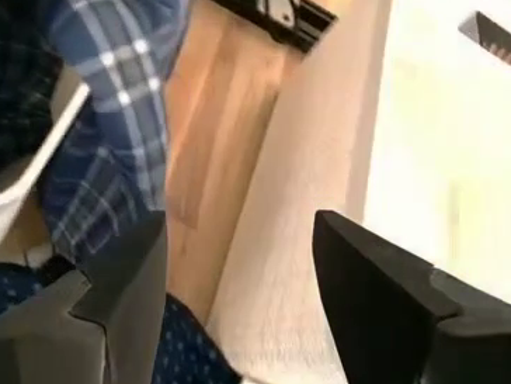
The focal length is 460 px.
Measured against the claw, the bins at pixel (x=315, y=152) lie right.
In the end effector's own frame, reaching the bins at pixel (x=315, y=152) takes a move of 7.5 cm right, 5.7 cm down and 21.0 cm forward.
